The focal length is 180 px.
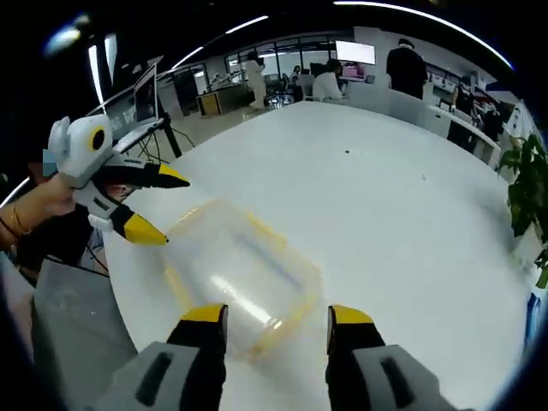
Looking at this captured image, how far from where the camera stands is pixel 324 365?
13.5cm

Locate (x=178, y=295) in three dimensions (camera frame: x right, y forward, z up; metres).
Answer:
(-0.134, 0.208, -0.108)

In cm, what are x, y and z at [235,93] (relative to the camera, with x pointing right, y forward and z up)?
(-98.3, 357.8, 305.3)

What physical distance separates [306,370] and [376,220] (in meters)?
0.23

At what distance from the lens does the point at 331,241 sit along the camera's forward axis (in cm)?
23.9

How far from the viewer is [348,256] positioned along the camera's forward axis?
21.9 centimetres

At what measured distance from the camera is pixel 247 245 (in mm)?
253

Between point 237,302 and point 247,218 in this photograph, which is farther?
point 247,218

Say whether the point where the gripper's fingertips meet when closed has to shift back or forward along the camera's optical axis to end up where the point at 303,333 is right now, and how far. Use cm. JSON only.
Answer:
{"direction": "forward", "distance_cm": 3.6}

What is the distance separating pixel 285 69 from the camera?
3.58 m

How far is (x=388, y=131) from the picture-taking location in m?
0.48

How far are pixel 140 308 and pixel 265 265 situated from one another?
210 mm

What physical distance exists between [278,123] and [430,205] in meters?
0.55

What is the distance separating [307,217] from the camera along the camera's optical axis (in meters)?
0.28

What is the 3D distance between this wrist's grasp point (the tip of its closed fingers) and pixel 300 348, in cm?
8.7

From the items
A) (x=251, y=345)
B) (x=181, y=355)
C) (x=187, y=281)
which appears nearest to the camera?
(x=181, y=355)

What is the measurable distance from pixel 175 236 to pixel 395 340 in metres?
0.36

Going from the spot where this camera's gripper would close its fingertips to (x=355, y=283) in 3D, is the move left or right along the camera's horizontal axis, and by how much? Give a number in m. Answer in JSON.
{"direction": "right", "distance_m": 0.086}

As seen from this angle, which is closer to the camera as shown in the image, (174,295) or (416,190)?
(174,295)

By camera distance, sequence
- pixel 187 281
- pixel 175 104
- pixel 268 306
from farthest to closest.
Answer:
pixel 175 104 → pixel 187 281 → pixel 268 306

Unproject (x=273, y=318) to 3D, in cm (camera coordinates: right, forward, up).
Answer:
(-0.2, 18.0, -11.3)

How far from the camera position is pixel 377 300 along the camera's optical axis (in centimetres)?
17.3

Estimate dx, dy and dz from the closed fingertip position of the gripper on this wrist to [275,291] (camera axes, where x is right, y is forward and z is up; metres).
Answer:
(-0.011, 0.075, -0.032)

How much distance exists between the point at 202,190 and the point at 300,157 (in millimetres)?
233

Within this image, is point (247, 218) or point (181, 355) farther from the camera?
point (247, 218)

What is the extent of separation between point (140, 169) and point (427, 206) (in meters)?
0.47

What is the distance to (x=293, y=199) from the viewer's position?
30.5 centimetres
